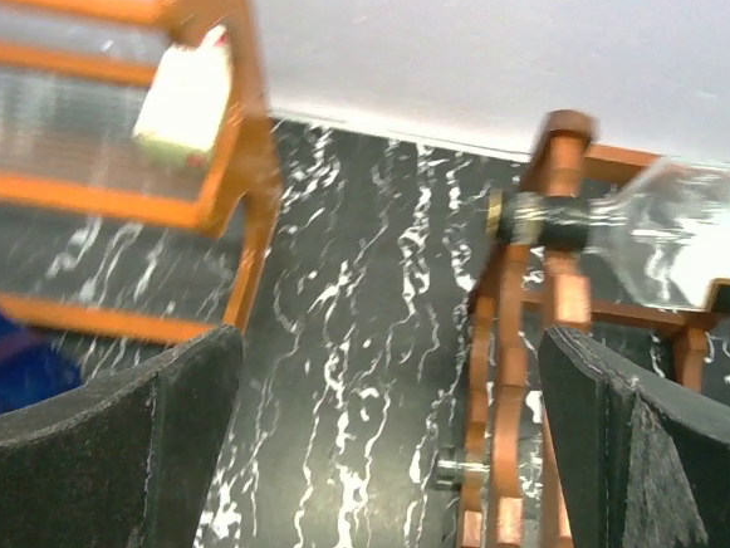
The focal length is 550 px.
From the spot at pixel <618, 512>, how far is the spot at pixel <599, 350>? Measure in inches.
1.4
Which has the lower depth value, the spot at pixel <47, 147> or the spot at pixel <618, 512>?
spot at pixel <618, 512>
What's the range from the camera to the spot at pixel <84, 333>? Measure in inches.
20.6
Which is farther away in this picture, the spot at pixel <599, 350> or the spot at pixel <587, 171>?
spot at pixel <587, 171>
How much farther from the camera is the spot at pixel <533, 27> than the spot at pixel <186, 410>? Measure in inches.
15.8
